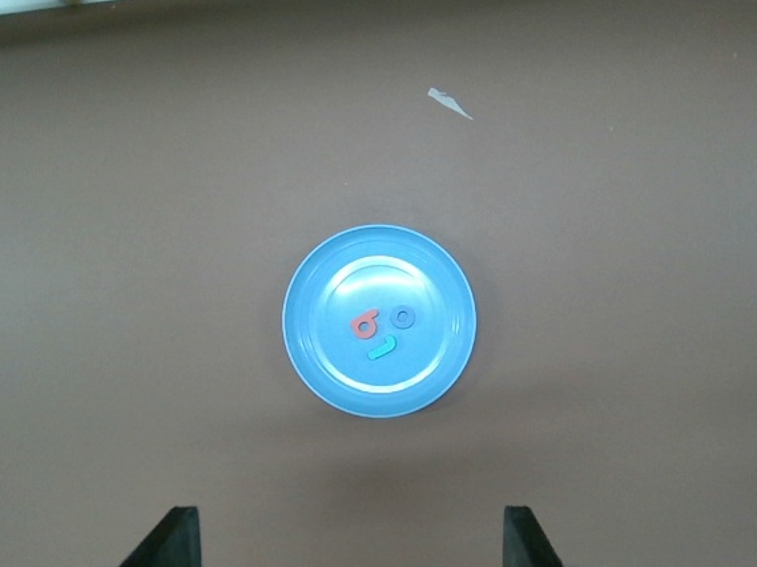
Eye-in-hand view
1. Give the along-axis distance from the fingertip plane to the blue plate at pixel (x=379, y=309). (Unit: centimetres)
38.3 cm
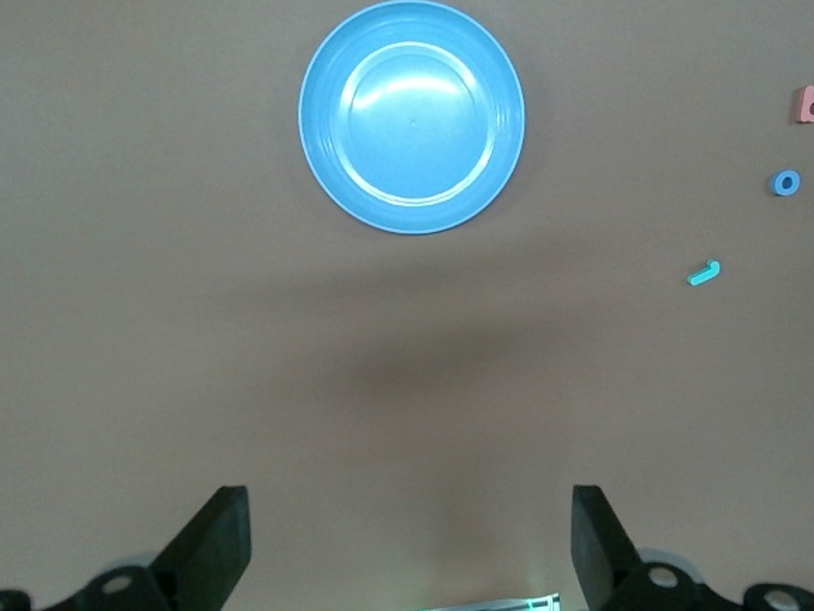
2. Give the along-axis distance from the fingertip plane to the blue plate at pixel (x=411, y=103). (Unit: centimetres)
34.6 cm
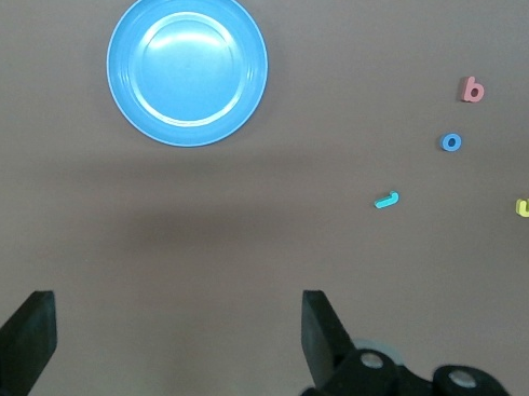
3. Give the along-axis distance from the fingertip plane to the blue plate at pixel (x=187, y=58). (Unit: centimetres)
37.8 cm
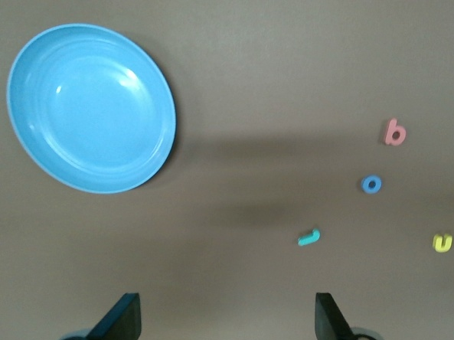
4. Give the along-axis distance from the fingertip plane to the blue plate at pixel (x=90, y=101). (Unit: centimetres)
21.4 cm
